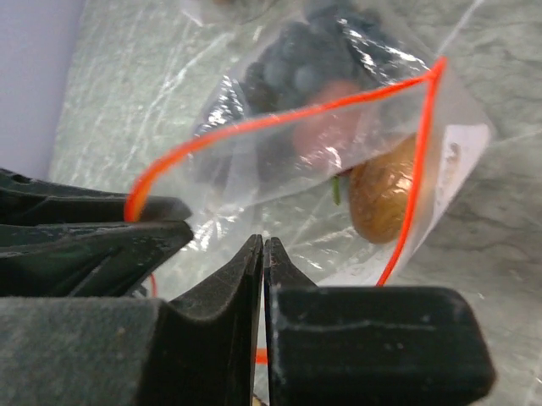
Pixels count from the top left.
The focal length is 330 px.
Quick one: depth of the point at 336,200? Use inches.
10.0
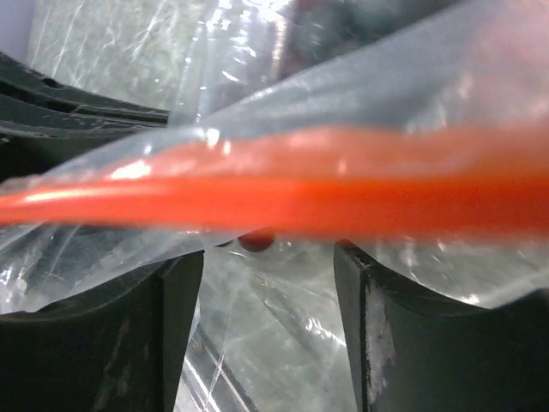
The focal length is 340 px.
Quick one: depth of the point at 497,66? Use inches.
4.9
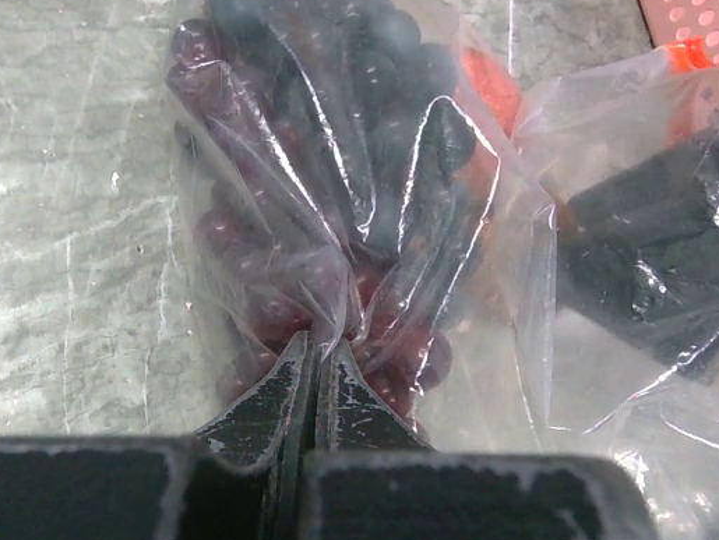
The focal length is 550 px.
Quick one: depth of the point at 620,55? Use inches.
14.4
